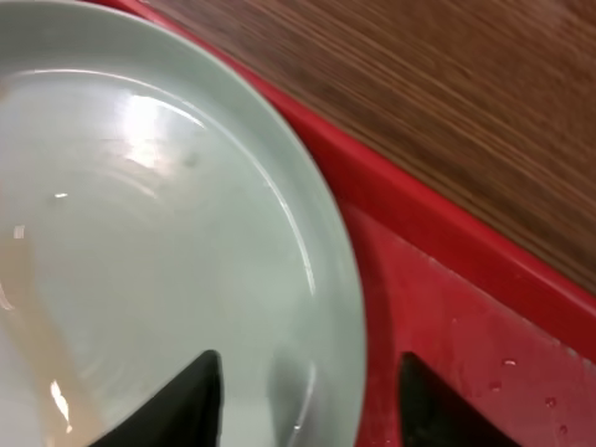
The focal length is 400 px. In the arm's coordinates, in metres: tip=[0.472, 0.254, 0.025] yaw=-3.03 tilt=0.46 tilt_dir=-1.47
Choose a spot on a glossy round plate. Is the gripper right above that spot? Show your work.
Glossy round plate: pixel (162, 194)
Going straight down, the gripper lands at: (308, 340)
Error right in the image ≈ -0.046 m
Error up in the image ≈ 0.044 m
Image right, in the arm's axes = (cos(yaw), sin(yaw)) = (cos(-3.03), sin(-3.03)) = (-0.994, -0.111)
Image up, in the arm's axes = (-sin(yaw), cos(yaw)) = (0.111, -0.994)
Move = error right × image right + error up × image up = -0.046 × (-0.994, -0.111) + 0.044 × (0.111, -0.994) = (0.051, -0.039) m
Goal = tip + move = (0.472, 0.254) + (0.051, -0.039) = (0.523, 0.215) m
Distance to move = √(0.051² + (-0.039)²) = 0.064 m
Lined up (within 0.02 m)? 0.064 ≥ 0.02, so no
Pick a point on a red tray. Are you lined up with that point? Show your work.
Red tray: pixel (574, 380)
Going straight down, the gripper lands at: (308, 340)
Error right in the image ≈ 0.080 m
Error up in the image ≈ -0.012 m
Image right, in the arm's axes = (cos(yaw), sin(yaw)) = (cos(-3.03), sin(-3.03)) = (-0.994, -0.111)
Image up, in the arm's axes = (-sin(yaw), cos(yaw)) = (0.111, -0.994)
Move = error right × image right + error up × image up = 0.080 × (-0.994, -0.111) + (-0.012) × (0.111, -0.994) = (-0.081, 0.003) m
Goal = tip + move = (0.472, 0.254) + (-0.081, 0.003) = (0.391, 0.257) m
Distance to move = √((-0.081)² + 0.003²) = 0.081 m
Lined up (within 0.02 m)? 0.081 ≥ 0.02, so no
